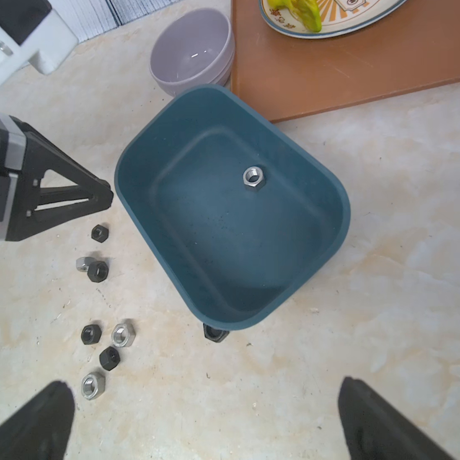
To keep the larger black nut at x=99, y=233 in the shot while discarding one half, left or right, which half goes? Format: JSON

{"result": "right"}

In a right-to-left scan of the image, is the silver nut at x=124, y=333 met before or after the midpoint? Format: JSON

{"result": "after"}

